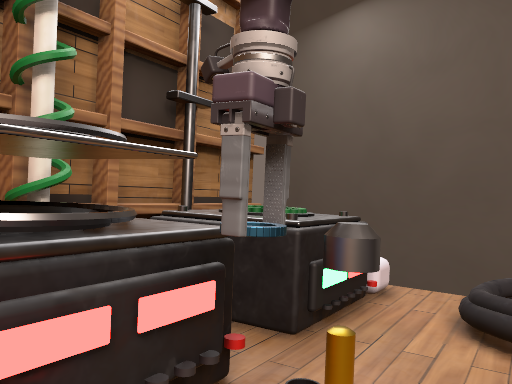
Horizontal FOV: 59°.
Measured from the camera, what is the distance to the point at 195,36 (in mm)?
2264

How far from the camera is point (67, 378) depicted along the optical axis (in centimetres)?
43.6

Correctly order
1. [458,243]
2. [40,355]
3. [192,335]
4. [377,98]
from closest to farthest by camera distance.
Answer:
1. [40,355]
2. [192,335]
3. [458,243]
4. [377,98]

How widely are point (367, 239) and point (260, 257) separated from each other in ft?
2.125

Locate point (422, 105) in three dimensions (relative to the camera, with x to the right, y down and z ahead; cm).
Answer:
(93.5, -48.6, 254.2)

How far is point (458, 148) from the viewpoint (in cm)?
244.0

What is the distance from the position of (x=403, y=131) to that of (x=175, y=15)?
4.602ft

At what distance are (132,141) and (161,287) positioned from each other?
1.664m

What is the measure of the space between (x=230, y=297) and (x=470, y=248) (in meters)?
2.069

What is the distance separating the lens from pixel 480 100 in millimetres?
2388

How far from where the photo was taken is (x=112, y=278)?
50.3 centimetres

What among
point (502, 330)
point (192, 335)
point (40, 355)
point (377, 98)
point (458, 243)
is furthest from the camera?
point (377, 98)

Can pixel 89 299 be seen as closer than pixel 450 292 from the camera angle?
Yes

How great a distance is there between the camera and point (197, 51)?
227.6 cm

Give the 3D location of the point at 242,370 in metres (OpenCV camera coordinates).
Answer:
(-0.022, 0.293, 0.742)

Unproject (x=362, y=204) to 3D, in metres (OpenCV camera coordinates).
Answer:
(0.638, 0.075, 2.712)

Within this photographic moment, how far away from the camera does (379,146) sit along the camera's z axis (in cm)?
266.5

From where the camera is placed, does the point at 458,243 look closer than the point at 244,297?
No

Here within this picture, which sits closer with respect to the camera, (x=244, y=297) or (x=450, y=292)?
(x=244, y=297)

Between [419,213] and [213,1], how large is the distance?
1.672 metres

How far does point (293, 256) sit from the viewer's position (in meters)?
0.929

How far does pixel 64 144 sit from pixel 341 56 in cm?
251.7

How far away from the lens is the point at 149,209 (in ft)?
6.891
